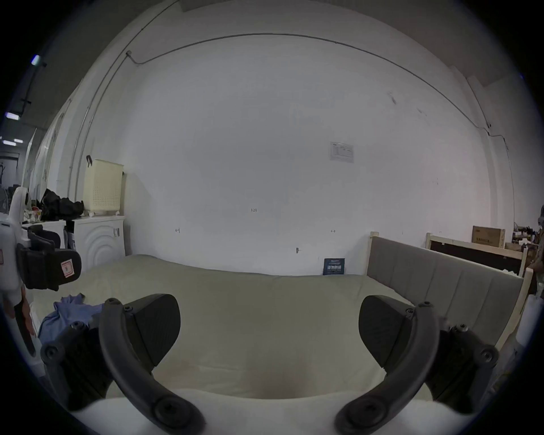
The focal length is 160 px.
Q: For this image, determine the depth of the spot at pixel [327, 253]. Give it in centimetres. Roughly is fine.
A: Roughly 118 cm.
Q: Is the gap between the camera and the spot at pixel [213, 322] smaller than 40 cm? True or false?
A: False
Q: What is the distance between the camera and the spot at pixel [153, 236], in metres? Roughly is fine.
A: Approximately 1.19 m.
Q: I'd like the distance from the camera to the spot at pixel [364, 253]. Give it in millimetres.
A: Estimated at 1179 mm.
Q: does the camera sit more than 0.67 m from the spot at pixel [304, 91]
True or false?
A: True
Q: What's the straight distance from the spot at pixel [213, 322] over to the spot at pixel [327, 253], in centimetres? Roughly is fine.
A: It's about 94 cm.
